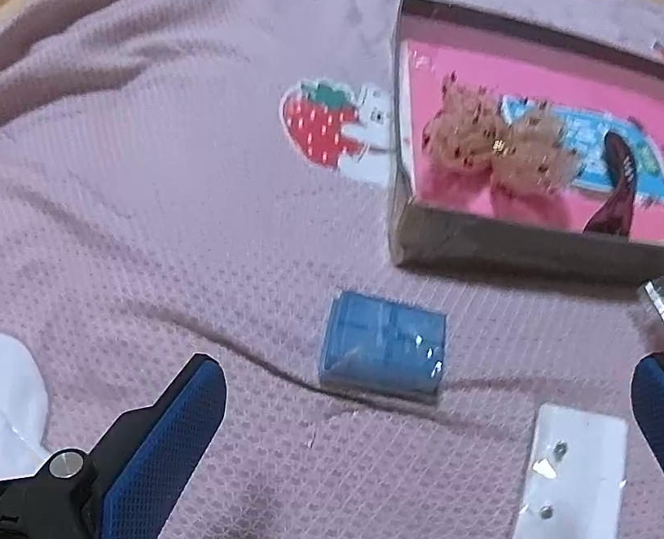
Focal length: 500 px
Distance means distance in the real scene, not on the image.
The point at [233, 435] to the point at [414, 109], how far? 22.2cm.
distance camera the point at [459, 237] 20.9cm.
How far into the scene is the point at [164, 108], counting from the camera? 27.1cm.
Can you tell me which is farther away, the point at [233, 435] or the point at [643, 325]? The point at [643, 325].
The point at [491, 124] closer than the point at [414, 109]? Return a boolean. True
What's the z-distance of the point at [281, 479] from the camera? 16.6cm.
dist the point at [491, 124] to the point at [643, 325]? 13.6cm.
